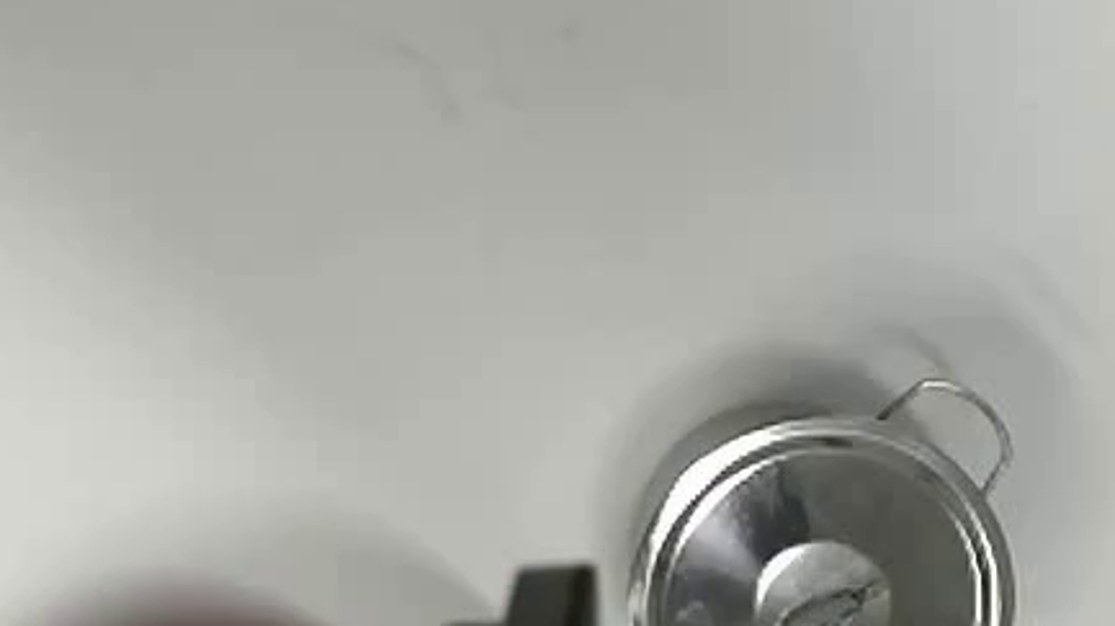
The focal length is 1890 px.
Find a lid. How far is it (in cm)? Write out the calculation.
Location: (822, 565)
Endpoints: (632, 606), (1010, 606)
Apparent size = 1010 - 632 = 378 px
Actual size ≈ 9.7 cm
Depth = focal length * actual size / apparent size = 1890 * 9.7 / 378 = 48.5 cm
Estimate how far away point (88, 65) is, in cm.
51.0
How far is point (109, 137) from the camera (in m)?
0.514
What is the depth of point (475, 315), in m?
0.533
